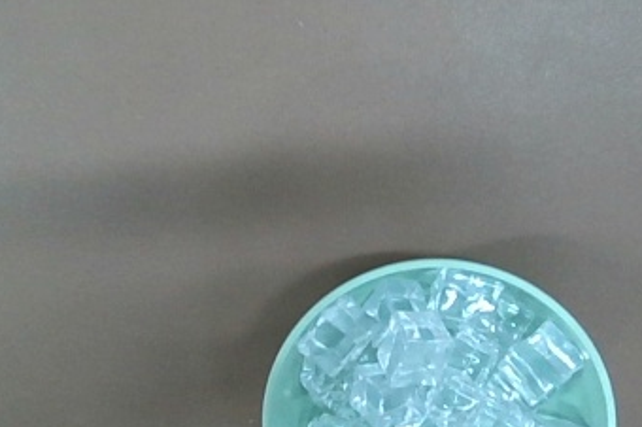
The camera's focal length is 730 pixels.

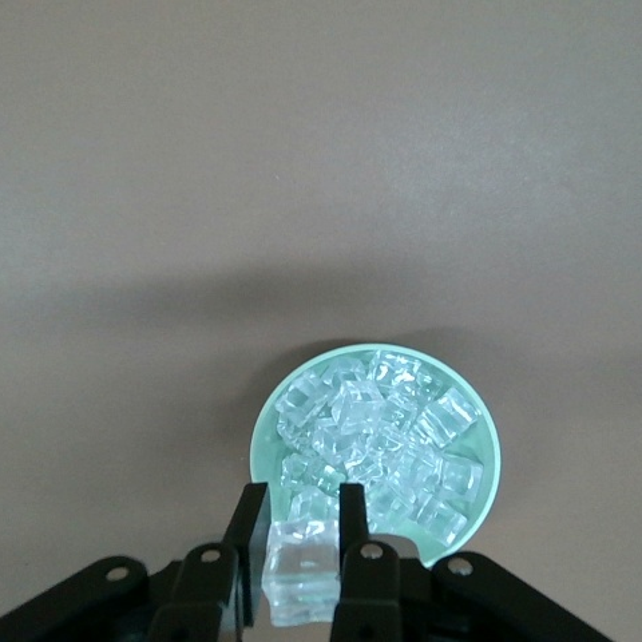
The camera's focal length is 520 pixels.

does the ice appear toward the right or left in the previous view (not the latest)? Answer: Right
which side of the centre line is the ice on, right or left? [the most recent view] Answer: Right
